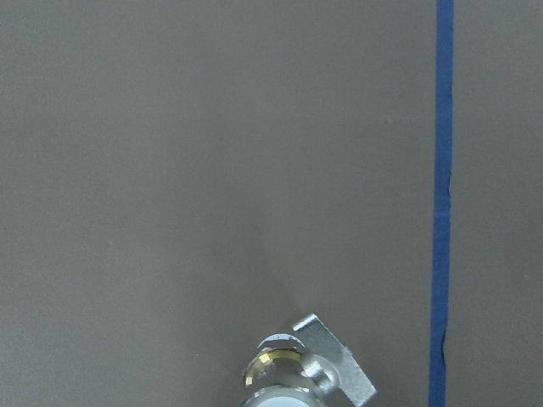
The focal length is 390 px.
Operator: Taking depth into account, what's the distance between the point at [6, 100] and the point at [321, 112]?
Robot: It's about 191mm.
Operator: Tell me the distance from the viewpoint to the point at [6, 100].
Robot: About 238mm.
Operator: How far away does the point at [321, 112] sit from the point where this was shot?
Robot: Looks like 235mm.
